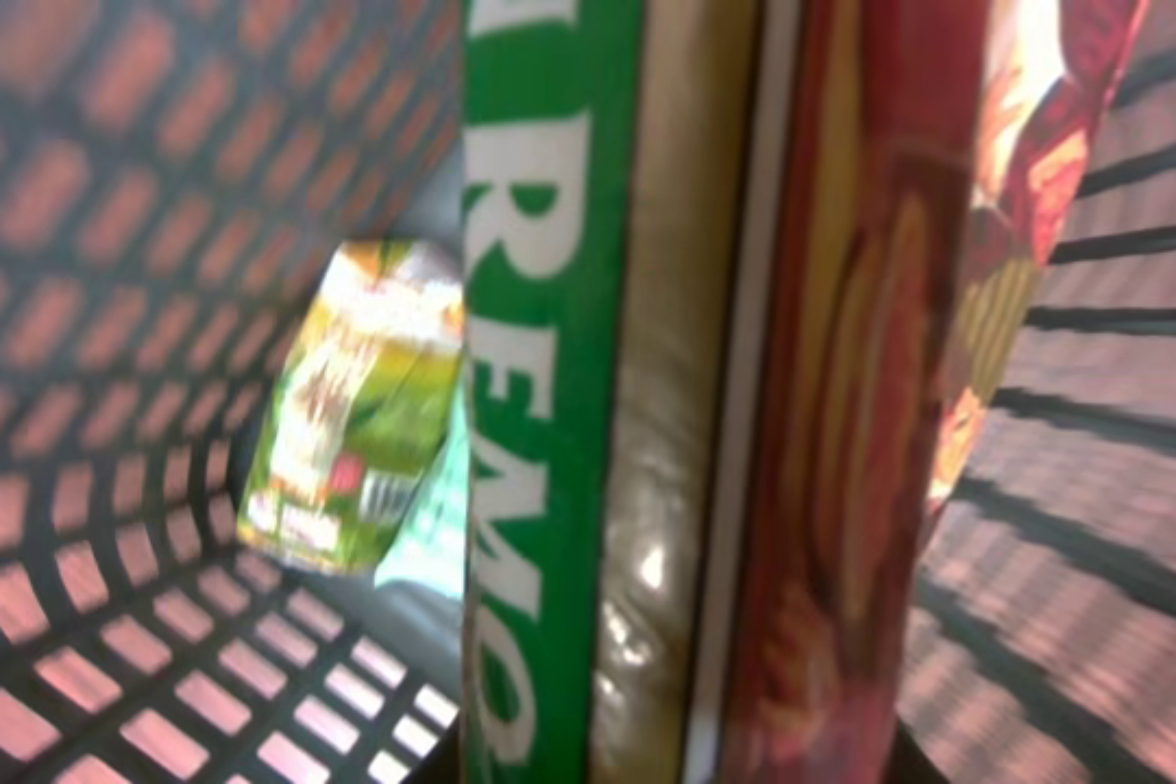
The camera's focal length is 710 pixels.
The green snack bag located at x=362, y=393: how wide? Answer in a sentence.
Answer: A gripper closing on the green snack bag located at x=362, y=393 needs an opening of about 70 mm.
